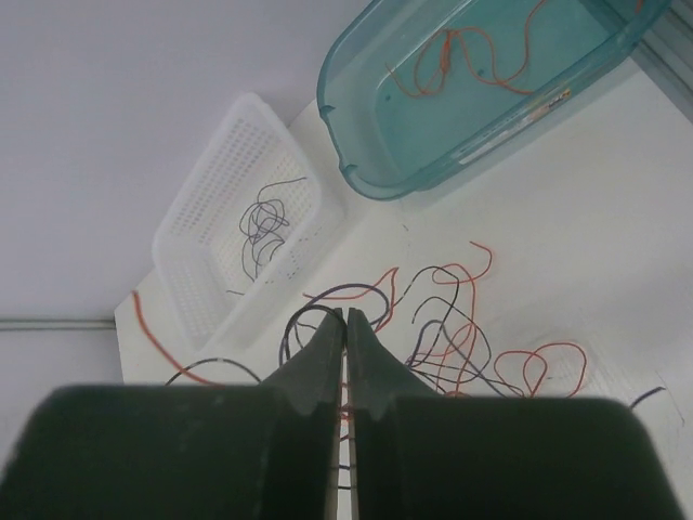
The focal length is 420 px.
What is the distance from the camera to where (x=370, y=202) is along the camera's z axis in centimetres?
59.7

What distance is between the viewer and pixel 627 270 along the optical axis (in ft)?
1.311

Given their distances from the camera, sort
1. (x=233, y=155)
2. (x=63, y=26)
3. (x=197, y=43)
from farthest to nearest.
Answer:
1. (x=233, y=155)
2. (x=197, y=43)
3. (x=63, y=26)

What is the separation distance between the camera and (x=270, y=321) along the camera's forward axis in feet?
2.282

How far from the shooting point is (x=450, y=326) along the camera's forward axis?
50.4 cm

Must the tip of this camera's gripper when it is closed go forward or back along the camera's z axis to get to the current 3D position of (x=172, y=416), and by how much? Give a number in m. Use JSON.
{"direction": "back", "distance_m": 0.118}

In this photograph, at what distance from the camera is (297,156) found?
53.9 centimetres

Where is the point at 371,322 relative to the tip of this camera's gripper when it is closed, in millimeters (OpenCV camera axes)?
(34, 59, 425)

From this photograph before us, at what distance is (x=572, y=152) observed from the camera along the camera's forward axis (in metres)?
0.442

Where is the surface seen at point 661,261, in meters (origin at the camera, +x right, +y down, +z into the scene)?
(0.288, -0.004, 0.384)

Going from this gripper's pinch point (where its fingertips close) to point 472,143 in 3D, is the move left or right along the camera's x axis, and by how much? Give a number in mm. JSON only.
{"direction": "right", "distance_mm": 129}

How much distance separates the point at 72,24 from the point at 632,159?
0.623 m

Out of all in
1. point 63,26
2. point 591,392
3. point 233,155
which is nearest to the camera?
point 591,392

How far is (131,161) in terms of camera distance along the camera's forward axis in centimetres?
68.1

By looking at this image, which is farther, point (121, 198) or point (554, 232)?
point (121, 198)

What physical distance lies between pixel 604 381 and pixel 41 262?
0.949 metres

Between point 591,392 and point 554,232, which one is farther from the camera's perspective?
point 554,232

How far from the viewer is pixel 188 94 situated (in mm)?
613

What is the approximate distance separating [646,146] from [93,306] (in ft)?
3.680

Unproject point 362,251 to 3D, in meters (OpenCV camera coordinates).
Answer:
(0.020, -0.020, 0.598)

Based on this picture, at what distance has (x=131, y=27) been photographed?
50.5cm

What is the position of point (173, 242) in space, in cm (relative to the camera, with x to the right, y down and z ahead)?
(-31.5, -4.3, 76.1)

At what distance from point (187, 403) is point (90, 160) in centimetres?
74.9

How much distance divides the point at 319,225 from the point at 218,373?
379 millimetres

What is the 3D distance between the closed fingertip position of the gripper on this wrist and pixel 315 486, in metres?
0.092

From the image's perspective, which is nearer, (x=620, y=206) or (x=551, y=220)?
(x=620, y=206)

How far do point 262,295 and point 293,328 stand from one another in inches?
3.30
